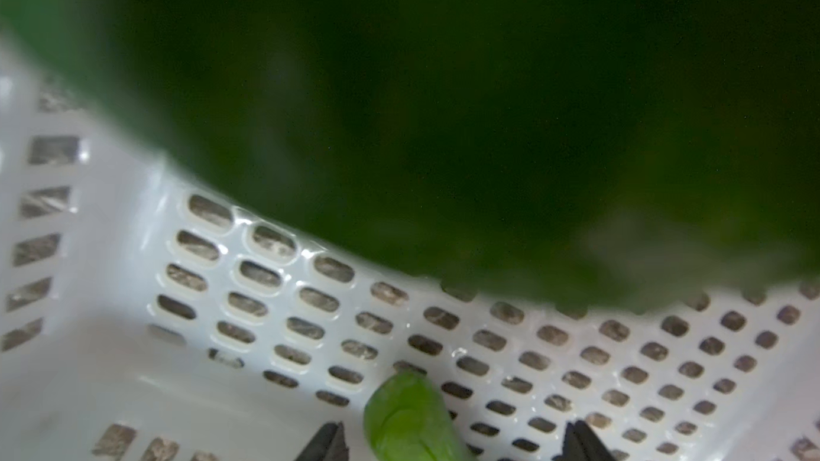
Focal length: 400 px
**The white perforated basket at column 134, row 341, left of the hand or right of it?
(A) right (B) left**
(B) left

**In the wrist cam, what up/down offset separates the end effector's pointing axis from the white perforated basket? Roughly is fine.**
Up 12 millimetres.

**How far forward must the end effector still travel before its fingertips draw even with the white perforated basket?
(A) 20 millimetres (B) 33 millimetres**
(A) 20 millimetres

